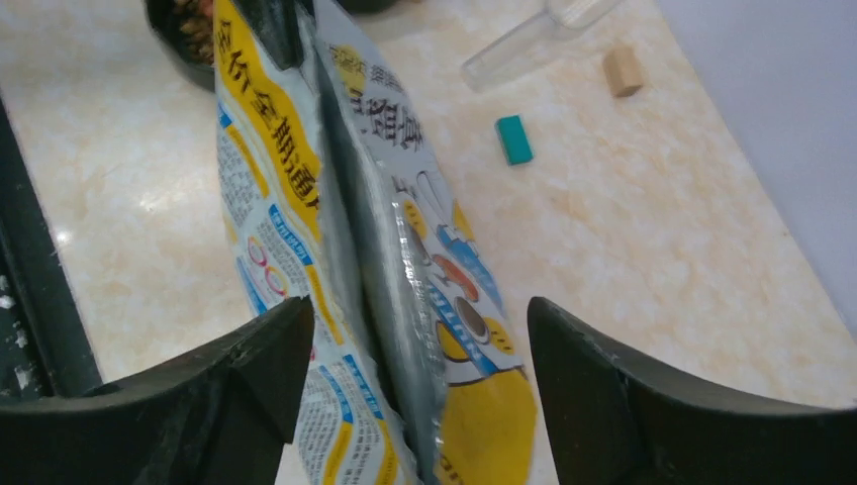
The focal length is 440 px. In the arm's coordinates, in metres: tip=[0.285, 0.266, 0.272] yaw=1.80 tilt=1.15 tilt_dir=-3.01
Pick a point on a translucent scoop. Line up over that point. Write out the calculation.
Translucent scoop: at (512, 50)
Spot straight below the gripper: (410, 310)
Gap right in the picture ~ 0.153 m
Gap up in the picture ~ 0.325 m
Picture right, in the arm's axes = (cos(yaw), sin(yaw)) = (cos(1.80), sin(1.80)) = (-0.227, 0.974)
Picture up, in the arm's axes = (-sin(yaw), cos(yaw)) = (-0.974, -0.227)
Move = gap right * picture right + gap up * picture up = 0.153 * (-0.227, 0.974) + 0.325 * (-0.974, -0.227) = (-0.351, 0.075) m
New position = tip + move = (0.285, 0.266) + (-0.351, 0.075) = (-0.066, 0.341) m
Length of the move = sqrt((-0.351)**2 + 0.075**2) = 0.359 m
Lined up before the move (within 0.02 m)? 0.359 >= 0.02, so no
